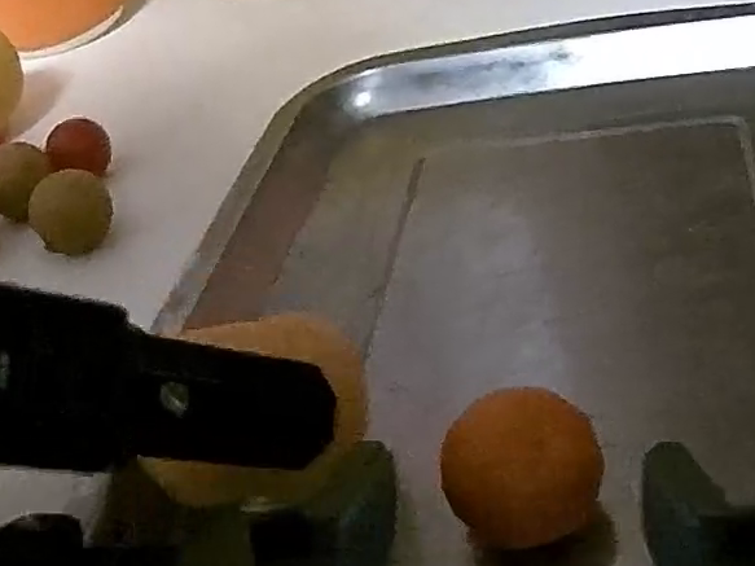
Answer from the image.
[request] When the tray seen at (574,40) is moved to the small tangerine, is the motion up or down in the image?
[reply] down
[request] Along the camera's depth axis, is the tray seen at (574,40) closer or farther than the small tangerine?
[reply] farther
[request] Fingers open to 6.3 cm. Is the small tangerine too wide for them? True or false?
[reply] False.
